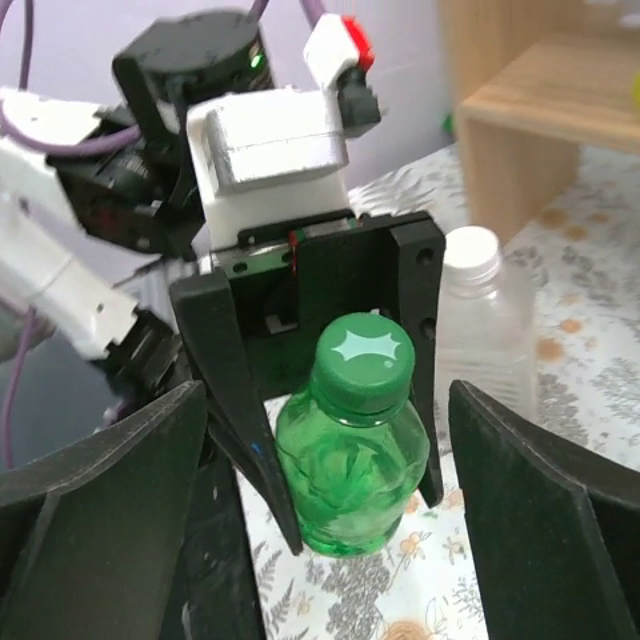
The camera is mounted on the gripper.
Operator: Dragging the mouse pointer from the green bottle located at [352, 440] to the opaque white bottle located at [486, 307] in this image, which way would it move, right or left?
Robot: right
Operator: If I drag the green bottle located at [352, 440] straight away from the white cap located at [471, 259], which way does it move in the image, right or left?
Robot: left
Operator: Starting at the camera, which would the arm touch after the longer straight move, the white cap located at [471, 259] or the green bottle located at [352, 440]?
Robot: the white cap
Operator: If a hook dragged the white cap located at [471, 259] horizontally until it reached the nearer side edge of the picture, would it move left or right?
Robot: right
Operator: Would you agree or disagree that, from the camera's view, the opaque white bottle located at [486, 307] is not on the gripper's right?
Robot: disagree
